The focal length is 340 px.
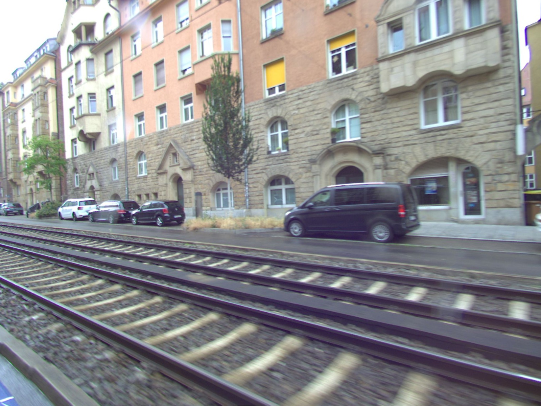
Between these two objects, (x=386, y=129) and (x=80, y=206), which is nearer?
(x=386, y=129)

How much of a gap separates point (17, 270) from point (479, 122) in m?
15.9

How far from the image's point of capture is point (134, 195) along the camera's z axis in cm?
2812

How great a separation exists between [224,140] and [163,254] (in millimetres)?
7870

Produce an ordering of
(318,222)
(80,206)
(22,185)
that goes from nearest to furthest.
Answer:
(318,222)
(80,206)
(22,185)

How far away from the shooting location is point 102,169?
103 ft

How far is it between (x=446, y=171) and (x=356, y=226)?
5759 millimetres

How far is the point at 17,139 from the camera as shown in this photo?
46.0m

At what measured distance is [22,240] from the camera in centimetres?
1362

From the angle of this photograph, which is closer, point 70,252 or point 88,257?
point 88,257

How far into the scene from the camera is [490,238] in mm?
10957

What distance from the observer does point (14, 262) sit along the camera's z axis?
351 inches

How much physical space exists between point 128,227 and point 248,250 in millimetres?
13209

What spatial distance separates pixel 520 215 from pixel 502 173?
5.18 ft

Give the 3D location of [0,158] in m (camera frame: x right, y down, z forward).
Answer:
(-43.61, -6.94, 51.42)

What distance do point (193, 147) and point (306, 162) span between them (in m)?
9.22

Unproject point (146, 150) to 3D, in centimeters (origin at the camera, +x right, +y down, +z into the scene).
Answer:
(-1014, -413, 2688)

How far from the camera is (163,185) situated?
2519 centimetres

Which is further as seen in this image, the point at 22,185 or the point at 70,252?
the point at 22,185

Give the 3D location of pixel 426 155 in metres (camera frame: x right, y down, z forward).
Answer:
(6.47, -1.93, 14.57)

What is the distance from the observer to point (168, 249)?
33.7 ft

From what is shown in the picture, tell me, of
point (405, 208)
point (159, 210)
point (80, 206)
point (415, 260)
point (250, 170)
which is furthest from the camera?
point (80, 206)

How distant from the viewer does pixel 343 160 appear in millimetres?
16775
